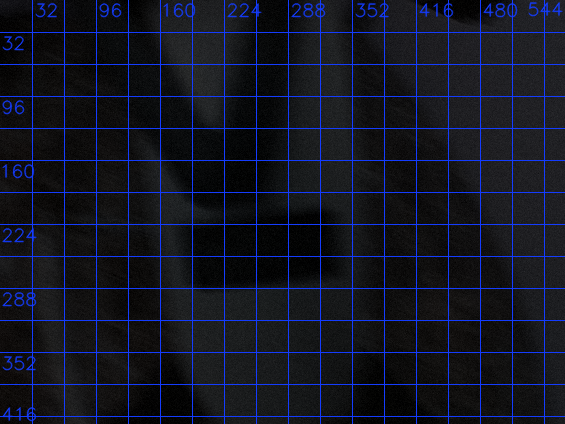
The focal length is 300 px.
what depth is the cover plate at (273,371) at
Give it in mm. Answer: 75
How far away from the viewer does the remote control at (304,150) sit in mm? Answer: 68
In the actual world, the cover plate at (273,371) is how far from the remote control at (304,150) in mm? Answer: 58
